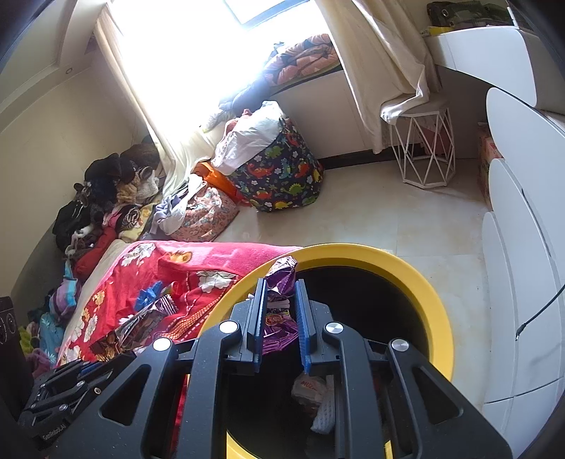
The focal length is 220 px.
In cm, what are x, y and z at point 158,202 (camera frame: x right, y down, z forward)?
(-102.5, -25.1, 159.4)

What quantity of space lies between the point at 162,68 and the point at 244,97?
3.157 feet

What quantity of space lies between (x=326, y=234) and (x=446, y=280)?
61.2 centimetres

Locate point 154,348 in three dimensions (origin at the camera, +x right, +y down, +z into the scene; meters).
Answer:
(-0.047, 0.043, 0.062)

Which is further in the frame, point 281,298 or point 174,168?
point 174,168

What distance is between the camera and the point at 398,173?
1099 millimetres

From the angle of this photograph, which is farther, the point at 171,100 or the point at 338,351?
the point at 171,100

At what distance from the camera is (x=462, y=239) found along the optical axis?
63.6 cm

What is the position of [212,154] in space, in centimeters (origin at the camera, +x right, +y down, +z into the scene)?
(-56.3, -64.6, 165.4)

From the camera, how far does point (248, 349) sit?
0.073 metres

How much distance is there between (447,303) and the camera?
0.527 m

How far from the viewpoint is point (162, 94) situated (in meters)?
1.338

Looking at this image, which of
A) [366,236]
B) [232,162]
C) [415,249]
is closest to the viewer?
[415,249]

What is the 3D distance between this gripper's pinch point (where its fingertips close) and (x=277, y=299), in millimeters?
6

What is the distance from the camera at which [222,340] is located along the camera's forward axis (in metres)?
0.072

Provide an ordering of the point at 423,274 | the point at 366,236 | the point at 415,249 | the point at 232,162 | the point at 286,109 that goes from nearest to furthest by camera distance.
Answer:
the point at 423,274 < the point at 415,249 < the point at 366,236 < the point at 232,162 < the point at 286,109

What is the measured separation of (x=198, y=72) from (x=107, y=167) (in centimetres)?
111.1

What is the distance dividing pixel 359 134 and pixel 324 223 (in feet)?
2.040

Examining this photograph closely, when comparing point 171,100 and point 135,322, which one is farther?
point 171,100

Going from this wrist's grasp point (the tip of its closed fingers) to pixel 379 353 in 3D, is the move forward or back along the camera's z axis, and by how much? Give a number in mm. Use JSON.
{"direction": "back", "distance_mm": 60}

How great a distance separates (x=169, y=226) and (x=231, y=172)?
0.602 m

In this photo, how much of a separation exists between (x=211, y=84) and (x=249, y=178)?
3.476ft

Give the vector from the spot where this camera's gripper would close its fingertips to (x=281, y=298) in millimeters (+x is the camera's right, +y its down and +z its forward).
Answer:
(0, 5, 2)

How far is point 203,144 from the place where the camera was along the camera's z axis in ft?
5.262

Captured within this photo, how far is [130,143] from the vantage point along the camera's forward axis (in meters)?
2.013

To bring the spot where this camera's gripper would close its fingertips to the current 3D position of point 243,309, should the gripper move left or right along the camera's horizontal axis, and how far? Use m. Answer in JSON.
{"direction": "left", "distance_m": 0.018}

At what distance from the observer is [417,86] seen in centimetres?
63.3
